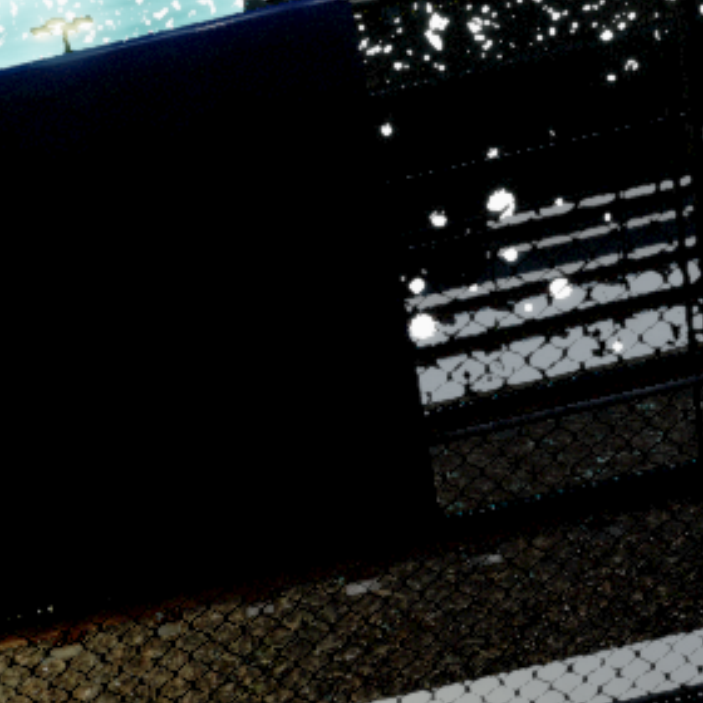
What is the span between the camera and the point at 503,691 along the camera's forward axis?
155 inches

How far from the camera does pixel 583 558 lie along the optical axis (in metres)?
4.74

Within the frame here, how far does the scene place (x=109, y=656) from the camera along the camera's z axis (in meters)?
4.66

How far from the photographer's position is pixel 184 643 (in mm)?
4642

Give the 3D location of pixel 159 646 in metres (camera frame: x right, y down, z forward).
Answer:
(-1.16, 1.77, 4.66)

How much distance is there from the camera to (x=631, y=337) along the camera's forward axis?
29.3 ft

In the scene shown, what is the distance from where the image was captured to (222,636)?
4.65 meters

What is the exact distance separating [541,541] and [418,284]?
17.7 feet

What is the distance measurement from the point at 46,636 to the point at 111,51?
380 cm

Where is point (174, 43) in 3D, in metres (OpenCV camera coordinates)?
(-0.59, -1.00, 2.67)

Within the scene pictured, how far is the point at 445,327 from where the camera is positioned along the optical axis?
11.0 metres

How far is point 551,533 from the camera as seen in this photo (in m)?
5.04

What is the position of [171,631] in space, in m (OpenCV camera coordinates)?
(-1.10, 1.72, 4.76)

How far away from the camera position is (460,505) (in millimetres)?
5700
